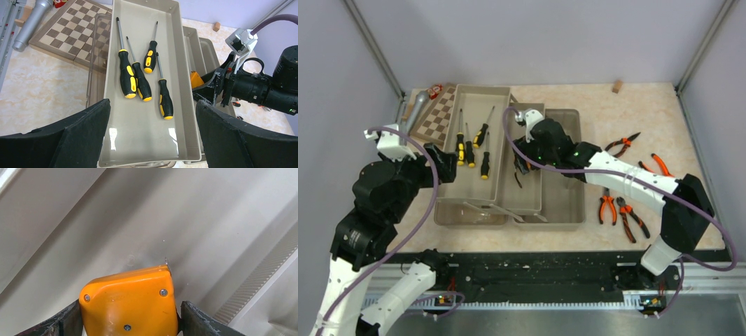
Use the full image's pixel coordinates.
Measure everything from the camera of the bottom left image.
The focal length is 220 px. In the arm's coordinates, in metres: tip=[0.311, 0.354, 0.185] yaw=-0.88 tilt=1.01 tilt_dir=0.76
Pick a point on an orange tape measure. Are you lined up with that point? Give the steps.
Orange tape measure: pixel (131, 314)
Going straight down, the gripper lands at: (133, 305)
Error right in the picture ≈ 0.003 m
Error up in the picture ≈ -0.005 m
Picture right, in the arm's axes = (cos(yaw), sin(yaw)) = (cos(-0.88), sin(-0.88)) = (0.637, -0.771)
Picture up, in the arm's axes = (-sin(yaw), cos(yaw)) = (0.771, 0.637)
Move = error right · picture right + error up · picture up = 0.003 · (0.637, -0.771) + (-0.005) · (0.771, 0.637) = (-0.002, -0.005) m
Target = tip + move = (0.311, 0.354) + (-0.002, -0.005) = (0.309, 0.349) m
Distance to move = √((-0.002)² + (-0.005)²) = 0.005 m
Lined up (within 0.02 m)? 0.005 < 0.02, so yes
